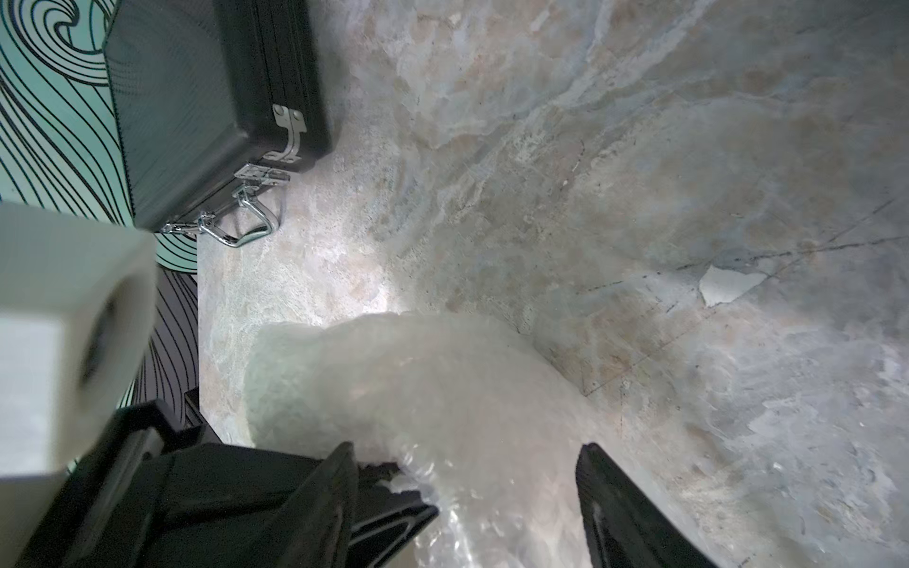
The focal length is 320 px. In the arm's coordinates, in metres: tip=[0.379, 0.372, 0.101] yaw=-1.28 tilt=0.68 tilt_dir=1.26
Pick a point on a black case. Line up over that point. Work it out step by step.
Black case: pixel (206, 62)
Going straight down, the gripper lands at: (558, 368)
Gap right in the image ~ -0.242 m
Gap up in the image ~ 0.182 m
Image right, in the arm's axes = (cos(yaw), sin(yaw)) = (cos(-1.28), sin(-1.28)) = (0.287, -0.958)
Image up, in the arm's axes = (-sin(yaw), cos(yaw)) = (0.958, 0.287)
Move = gap right * image right + gap up * image up = -0.242 * (0.287, -0.958) + 0.182 * (0.958, 0.287) = (0.105, 0.284) m
New position = tip + move = (0.379, 0.372) + (0.105, 0.284) = (0.484, 0.656) m
Length of the move = sqrt(0.105**2 + 0.284**2) = 0.303 m
Lined up before moving (within 0.02 m)? 0.303 >= 0.02, so no
